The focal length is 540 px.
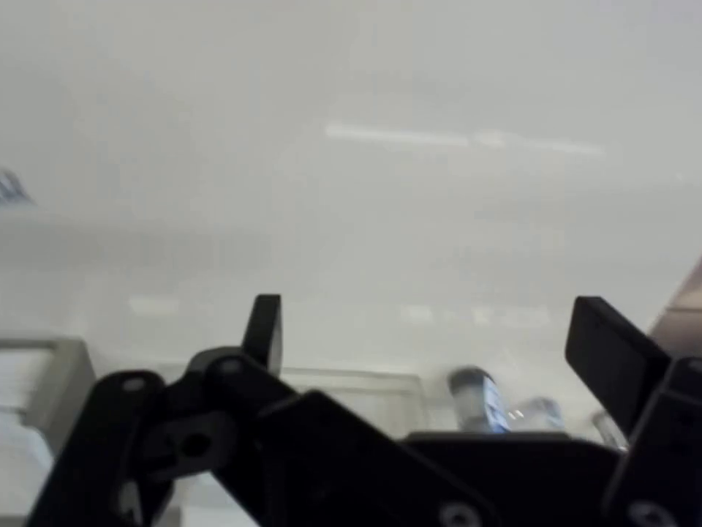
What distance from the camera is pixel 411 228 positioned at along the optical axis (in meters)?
0.495

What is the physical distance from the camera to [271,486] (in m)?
0.097

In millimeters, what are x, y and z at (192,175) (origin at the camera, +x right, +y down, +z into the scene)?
(-135, -75, 449)

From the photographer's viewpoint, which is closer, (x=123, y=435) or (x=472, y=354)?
(x=123, y=435)

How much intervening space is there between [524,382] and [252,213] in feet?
1.297

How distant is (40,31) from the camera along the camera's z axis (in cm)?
36.9

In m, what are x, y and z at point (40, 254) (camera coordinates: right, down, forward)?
(-0.294, -0.009, 0.494)

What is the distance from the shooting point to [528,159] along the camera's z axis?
0.456 m

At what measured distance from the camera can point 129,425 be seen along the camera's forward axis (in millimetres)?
93

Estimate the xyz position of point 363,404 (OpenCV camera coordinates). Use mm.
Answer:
(13, 160, 611)

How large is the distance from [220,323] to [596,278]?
38.3 cm

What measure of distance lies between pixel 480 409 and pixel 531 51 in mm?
402

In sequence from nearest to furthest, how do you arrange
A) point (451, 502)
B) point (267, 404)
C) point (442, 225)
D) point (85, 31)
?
point (451, 502), point (267, 404), point (85, 31), point (442, 225)

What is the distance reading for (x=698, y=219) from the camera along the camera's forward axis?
50.6 cm

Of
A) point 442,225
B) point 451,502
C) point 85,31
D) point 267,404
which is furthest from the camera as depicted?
point 442,225

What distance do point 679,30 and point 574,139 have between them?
98 mm

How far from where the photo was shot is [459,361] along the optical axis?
62.6 centimetres

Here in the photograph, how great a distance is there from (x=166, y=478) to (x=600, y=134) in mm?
439

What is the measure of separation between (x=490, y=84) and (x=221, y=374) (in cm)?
36.7

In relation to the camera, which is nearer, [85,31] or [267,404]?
[267,404]

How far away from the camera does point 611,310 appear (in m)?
0.148

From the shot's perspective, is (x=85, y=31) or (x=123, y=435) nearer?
(x=123, y=435)

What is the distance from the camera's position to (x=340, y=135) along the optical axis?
0.434 m
